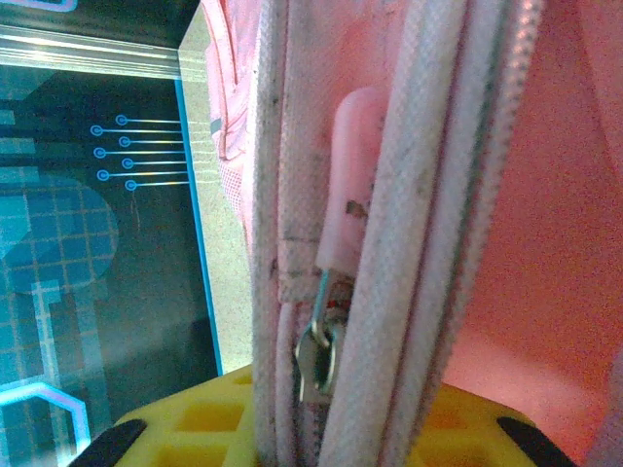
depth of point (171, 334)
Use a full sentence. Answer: The z-distance from the camera to point (171, 334) is 25.6 inches.
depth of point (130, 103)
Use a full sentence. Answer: The z-distance from the camera to point (130, 103) is 25.2 inches.
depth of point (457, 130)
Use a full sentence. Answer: The z-distance from the camera to point (457, 130) is 2.2 inches.
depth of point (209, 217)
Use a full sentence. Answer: The z-distance from the camera to point (209, 217) is 22.8 inches.
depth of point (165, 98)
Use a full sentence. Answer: The z-distance from the camera to point (165, 98) is 26.4 inches.
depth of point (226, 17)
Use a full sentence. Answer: The z-distance from the camera to point (226, 17) is 10.9 inches.
